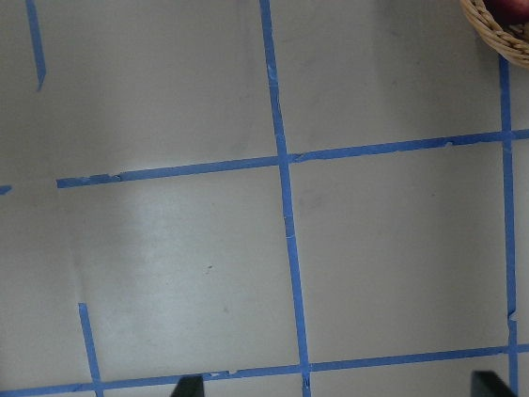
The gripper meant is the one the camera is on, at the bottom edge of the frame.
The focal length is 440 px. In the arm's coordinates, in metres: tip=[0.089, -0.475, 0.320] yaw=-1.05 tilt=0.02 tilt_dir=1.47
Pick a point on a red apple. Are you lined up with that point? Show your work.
Red apple: pixel (517, 16)
Going straight down, the gripper lands at: (321, 252)
Offset right in the image ~ 0.178 m
Offset up in the image ~ 0.220 m
Image right, in the arm's axes = (cos(yaw), sin(yaw)) = (cos(-1.05), sin(-1.05)) = (0.498, -0.867)
Image up, in the arm's axes = (-sin(yaw), cos(yaw)) = (0.867, 0.498)
Move = offset right * image right + offset up * image up = 0.178 * (0.498, -0.867) + 0.220 * (0.867, 0.498) = (0.279, -0.045) m
Goal = tip + move = (0.089, -0.475) + (0.279, -0.045) = (0.368, -0.520) m
Distance to move = sqrt(0.279**2 + (-0.045)**2) = 0.283 m
Lined up (within 0.02 m)? 0.283 >= 0.02, so no
